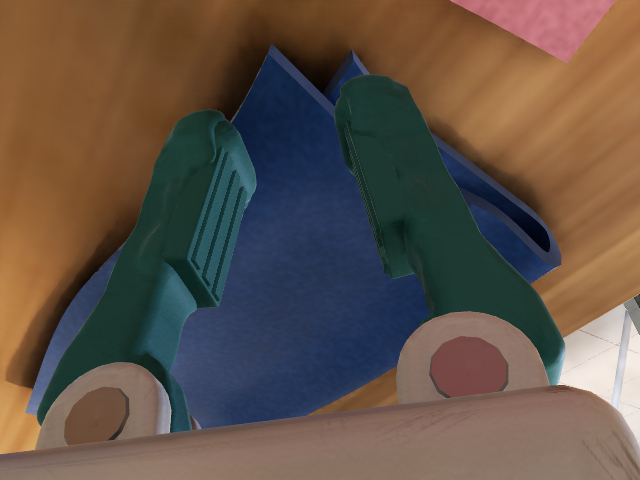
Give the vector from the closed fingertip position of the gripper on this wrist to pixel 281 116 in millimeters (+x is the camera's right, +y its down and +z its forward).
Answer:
(-4, -8, 12)

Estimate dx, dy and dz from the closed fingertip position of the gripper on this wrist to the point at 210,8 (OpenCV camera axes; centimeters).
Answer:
(-1.9, -3.0, 0.2)

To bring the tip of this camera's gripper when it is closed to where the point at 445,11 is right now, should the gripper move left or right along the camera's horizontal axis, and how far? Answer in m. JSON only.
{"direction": "right", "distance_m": 0.036}

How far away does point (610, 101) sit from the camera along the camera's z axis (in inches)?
5.74

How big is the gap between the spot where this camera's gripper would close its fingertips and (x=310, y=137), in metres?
0.02

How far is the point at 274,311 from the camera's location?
19.7 cm

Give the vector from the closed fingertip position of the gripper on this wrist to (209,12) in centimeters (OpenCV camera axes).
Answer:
(-2.0, -2.9, 0.3)

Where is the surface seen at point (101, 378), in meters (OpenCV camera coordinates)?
(-0.032, 0.020, 0.077)

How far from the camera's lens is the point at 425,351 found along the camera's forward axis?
6.8 centimetres

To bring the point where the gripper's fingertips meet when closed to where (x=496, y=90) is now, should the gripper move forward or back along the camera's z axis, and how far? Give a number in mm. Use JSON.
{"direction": "forward", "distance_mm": 21}

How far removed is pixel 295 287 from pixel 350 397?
11.1 centimetres

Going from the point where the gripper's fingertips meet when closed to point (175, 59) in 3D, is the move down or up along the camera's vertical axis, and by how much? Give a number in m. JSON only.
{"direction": "up", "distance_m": 0.021}

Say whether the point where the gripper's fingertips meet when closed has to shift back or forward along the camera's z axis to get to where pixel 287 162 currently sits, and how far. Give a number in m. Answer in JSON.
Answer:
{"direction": "forward", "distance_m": 0.022}

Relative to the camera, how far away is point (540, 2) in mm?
119

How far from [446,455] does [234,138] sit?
84 mm

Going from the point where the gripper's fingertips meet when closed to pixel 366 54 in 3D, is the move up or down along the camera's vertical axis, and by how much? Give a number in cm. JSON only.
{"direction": "up", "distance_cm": 2.3}

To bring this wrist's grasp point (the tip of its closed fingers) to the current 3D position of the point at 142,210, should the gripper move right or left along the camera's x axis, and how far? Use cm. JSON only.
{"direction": "left", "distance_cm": 2.9}

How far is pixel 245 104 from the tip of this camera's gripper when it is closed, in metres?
0.02

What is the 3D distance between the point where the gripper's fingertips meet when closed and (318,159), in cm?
2.2

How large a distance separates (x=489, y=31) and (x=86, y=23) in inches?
3.78
